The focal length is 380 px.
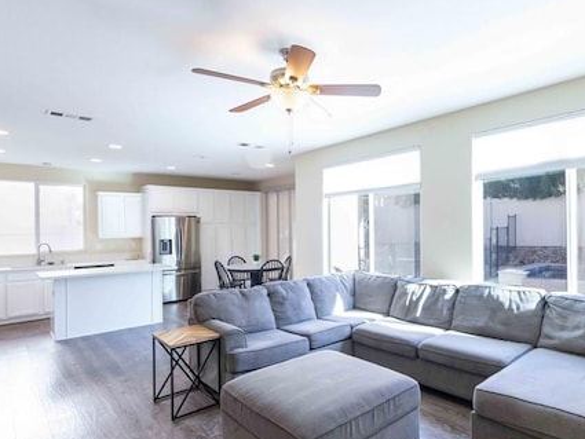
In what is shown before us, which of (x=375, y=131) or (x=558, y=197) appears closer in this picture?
(x=558, y=197)

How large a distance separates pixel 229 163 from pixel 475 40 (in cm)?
497

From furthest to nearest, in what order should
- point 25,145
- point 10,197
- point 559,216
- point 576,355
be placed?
point 10,197
point 25,145
point 559,216
point 576,355

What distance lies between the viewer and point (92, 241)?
761cm

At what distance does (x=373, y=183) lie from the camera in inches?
194

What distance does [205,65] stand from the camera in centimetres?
295

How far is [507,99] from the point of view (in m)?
3.40

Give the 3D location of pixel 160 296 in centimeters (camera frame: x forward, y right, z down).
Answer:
(599, -193, 118)

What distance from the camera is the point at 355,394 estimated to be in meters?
1.96

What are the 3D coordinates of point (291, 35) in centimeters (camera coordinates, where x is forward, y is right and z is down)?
(245, 1, -115)

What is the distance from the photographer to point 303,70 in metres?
2.44

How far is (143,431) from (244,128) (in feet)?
10.4

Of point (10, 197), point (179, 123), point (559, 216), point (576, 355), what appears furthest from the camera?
point (10, 197)

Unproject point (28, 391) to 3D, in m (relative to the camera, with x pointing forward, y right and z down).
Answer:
(3.60, -2.26, 1.51)

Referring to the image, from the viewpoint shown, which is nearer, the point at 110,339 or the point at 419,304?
the point at 419,304

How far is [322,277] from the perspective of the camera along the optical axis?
4227mm

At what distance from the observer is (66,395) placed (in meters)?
3.46

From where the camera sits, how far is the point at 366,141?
4.98m

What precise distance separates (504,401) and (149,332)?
4703 mm

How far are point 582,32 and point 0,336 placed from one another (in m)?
7.17

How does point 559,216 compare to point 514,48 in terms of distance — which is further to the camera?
point 559,216

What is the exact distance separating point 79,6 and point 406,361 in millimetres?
3283

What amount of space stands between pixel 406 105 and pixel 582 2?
71.8 inches
